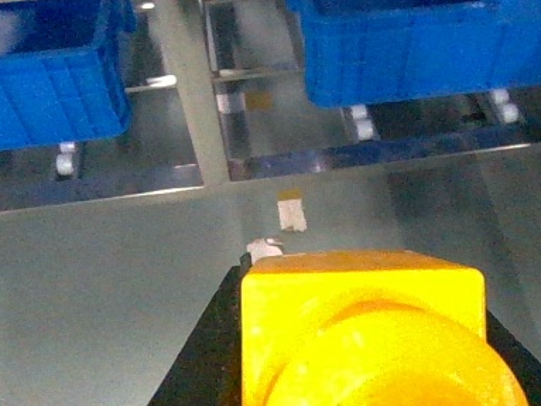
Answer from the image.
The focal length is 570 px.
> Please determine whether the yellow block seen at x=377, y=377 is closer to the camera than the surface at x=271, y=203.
yes
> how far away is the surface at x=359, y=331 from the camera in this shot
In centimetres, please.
approximately 6.6 centimetres
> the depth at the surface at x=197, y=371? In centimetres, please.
approximately 6.9 centimetres
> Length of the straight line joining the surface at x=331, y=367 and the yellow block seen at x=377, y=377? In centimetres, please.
approximately 0.5 centimetres
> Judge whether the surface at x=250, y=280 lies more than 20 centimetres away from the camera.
no
